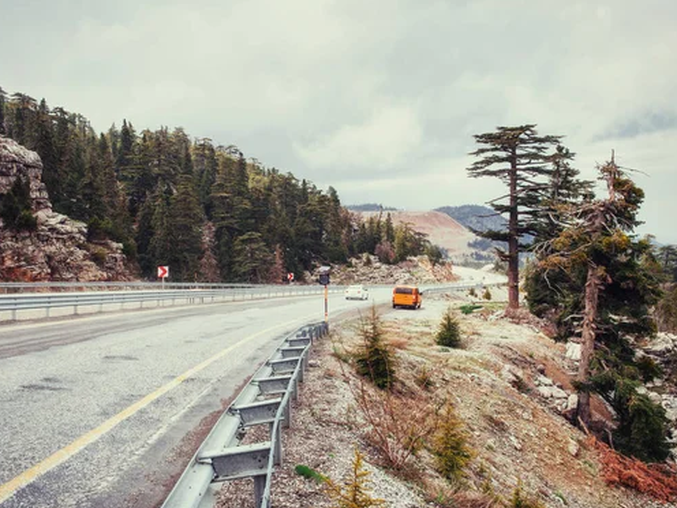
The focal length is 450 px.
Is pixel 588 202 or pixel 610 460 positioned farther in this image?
pixel 588 202

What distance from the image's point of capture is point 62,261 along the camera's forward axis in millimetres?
44735

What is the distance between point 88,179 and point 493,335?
5689cm

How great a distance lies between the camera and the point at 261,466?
3.24 m

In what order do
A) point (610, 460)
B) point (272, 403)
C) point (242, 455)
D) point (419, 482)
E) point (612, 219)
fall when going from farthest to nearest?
point (612, 219) → point (610, 460) → point (419, 482) → point (272, 403) → point (242, 455)

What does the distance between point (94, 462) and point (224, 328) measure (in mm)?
11328

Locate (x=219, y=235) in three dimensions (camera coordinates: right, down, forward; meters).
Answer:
(-20.32, -3.08, 75.96)

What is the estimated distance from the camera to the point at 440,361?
14705mm

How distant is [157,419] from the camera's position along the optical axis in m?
5.48

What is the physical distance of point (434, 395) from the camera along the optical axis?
36.1 ft

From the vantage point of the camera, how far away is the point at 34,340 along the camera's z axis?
1054 centimetres

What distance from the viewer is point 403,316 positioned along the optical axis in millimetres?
28645

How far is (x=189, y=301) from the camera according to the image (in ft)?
103

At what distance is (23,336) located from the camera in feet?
36.7

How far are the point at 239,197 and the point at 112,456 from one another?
7606 cm

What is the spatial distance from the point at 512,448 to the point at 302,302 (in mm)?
24003

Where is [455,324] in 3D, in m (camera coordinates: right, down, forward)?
(4.80, 2.91, 18.74)

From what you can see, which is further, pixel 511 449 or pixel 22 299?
pixel 22 299

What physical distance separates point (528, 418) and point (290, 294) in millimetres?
34151

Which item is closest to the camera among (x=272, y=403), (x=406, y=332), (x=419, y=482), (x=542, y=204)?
(x=272, y=403)

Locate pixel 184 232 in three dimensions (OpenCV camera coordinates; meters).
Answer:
(-21.74, -2.95, 63.12)

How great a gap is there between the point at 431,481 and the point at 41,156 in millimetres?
68059

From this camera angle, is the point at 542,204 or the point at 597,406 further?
the point at 542,204
